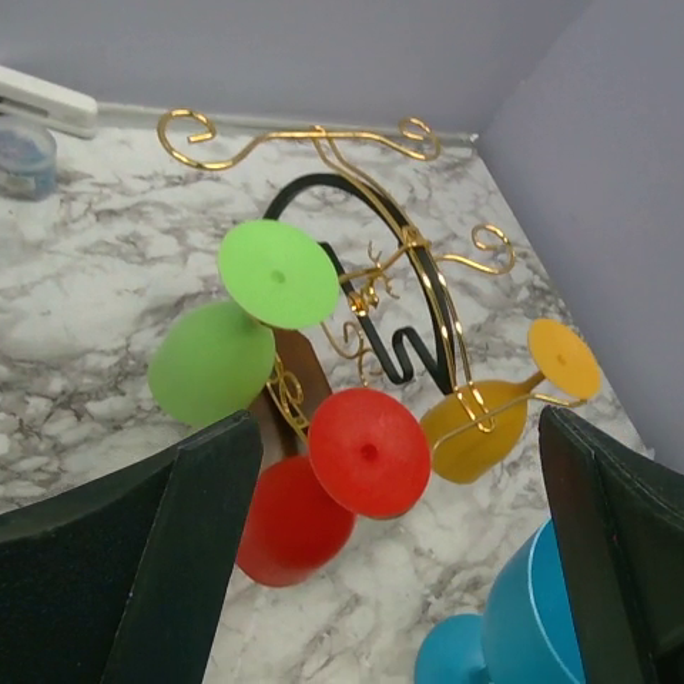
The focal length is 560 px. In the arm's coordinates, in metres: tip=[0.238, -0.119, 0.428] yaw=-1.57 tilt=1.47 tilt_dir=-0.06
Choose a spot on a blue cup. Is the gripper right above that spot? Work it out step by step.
Blue cup: at (523, 641)
Where the gripper would land: (143, 617)
Error right in the picture ~ 0.089 m
Error up in the picture ~ -0.044 m
Picture right, in the arm's axes = (cos(yaw), sin(yaw)) = (cos(-1.57), sin(-1.57)) = (0.001, -1.000)
Picture up, in the arm's axes = (-sin(yaw), cos(yaw)) = (1.000, 0.001)
Move = error right * picture right + error up * picture up = 0.089 * (0.001, -1.000) + (-0.044) * (1.000, 0.001) = (-0.044, -0.089) m
Target = tip + move = (0.238, -0.119) + (-0.044, -0.089) = (0.194, -0.208) m
Length of the move = sqrt((-0.044)**2 + (-0.089)**2) = 0.099 m
Lined up (within 0.02 m)? 0.099 >= 0.02, so no
